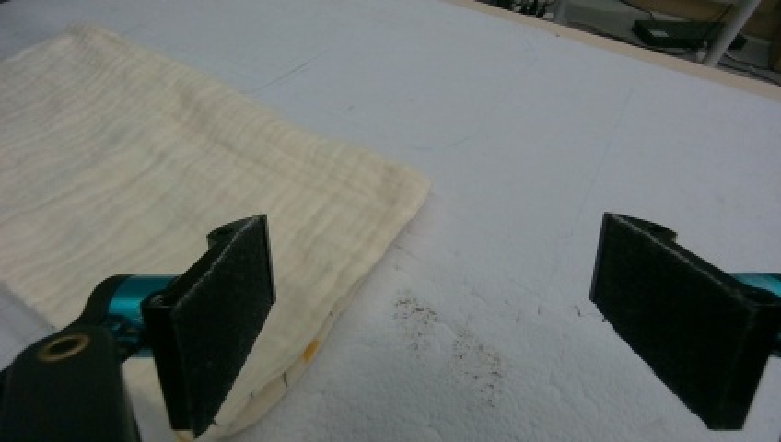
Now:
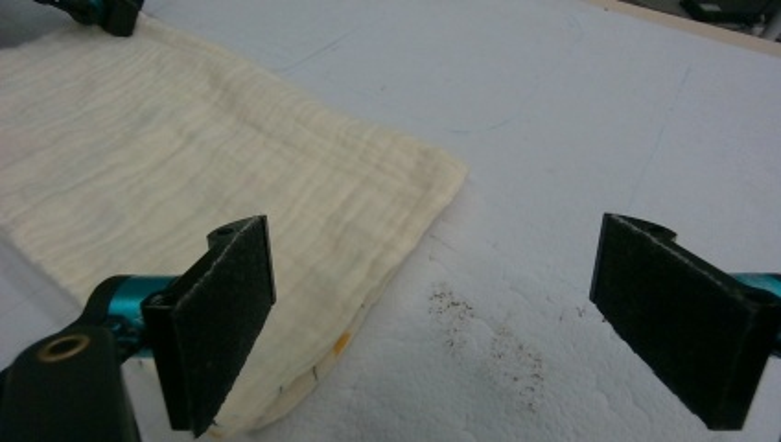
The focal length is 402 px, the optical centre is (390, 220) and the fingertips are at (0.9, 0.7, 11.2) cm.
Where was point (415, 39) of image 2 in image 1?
[381, 62]
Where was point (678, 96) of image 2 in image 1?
[623, 115]
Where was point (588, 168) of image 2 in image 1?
[542, 181]
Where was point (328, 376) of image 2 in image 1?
[298, 382]
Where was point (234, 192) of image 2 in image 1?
[205, 209]
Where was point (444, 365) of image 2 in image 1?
[409, 367]
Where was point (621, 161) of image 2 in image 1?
[572, 174]
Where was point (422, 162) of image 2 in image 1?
[387, 178]
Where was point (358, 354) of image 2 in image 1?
[327, 360]
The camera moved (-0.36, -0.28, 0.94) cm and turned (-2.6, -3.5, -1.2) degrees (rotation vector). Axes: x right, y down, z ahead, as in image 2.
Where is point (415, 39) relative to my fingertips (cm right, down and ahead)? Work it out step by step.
Match in image 1: (381, 62)
Lens distortion: small
With the camera's turn undone = (381, 62) rotated by (2.6, 3.5, 1.2) degrees = (409, 41)
Parallax in x = 409 - 415 = -6 px, too small to triangulate
Estimated depth ≈ 27.6 cm
Right of the camera = (x - centre x) * depth / focal length = (415 - 390) * 27.6 / 402 = 1.7 cm
Down from the camera = (y - centre y) * depth / focal length = (39 - 220) * 27.6 / 402 = -12.4 cm
From the fingertips = (right, down, depth) - fingertips = (1.7, -12.4, 27.6) - (0.9, 0.7, 11.2) = (0.8, -13.1, 16.4) cm
Between the fingers? no
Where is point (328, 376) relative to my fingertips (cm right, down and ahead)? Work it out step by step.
Match in image 1: (298, 382)
Lens distortion: small
With the camera's turn undone = (298, 382) rotated by (2.6, 3.5, 1.2) degrees = (322, 358)
Parallax in y = 358 - 376 = -18 px
Pixels from centre = 358 - 220 = 138 px
Depth = (focal length * move down - pixels from centre * move ahead) / parallax = (402 * (-0.28) - 138 * 0.94) / (-18) = (-112.56 - 129.72) / (-18) = -242.28 / (-18) = 13.5 cm
Right of the camera = (x - centre x) * depth / focal length = (328 - 390) * 13.5 / 402 = -2.1 cm
Down from the camera = (y - centre y) * depth / focal length = (376 - 220) * 13.5 / 402 = 5.2 cm
From the fingertips = (right, down, depth) - fingertips = (-2.1, 5.2, 13.5) - (0.9, 0.7, 11.2) = (-3.0, 4.5, 2.3) cm
Between the fingers? no
